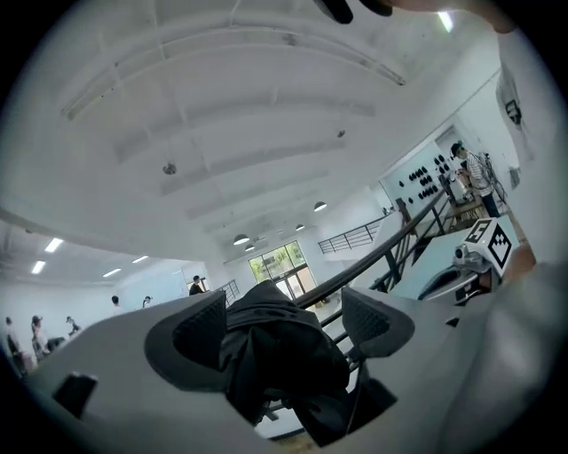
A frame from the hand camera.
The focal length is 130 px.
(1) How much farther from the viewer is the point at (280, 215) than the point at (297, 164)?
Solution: 2.59 meters
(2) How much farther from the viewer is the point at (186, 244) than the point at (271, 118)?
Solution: 1.33 meters
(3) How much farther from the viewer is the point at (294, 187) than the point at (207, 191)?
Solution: 1.58 meters
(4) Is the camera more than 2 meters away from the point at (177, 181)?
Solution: yes
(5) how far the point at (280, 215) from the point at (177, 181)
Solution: 4.58 meters
